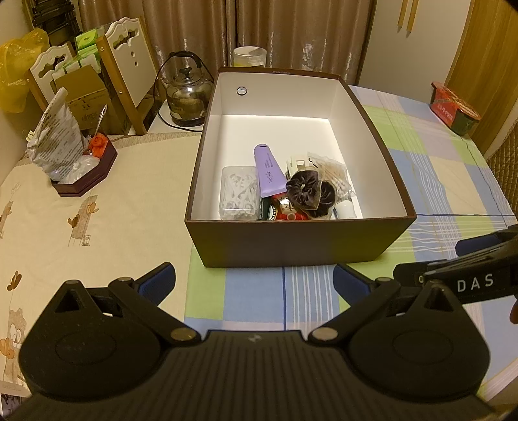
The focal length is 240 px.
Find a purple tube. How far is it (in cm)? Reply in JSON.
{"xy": [272, 180], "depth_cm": 35.8}
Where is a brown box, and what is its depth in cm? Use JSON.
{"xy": [295, 111], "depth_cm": 48.7}
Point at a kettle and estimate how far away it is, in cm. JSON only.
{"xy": [187, 94], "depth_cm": 90.9}
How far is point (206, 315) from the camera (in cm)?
27.1
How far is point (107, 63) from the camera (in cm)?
66.6
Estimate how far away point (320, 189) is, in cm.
28.9
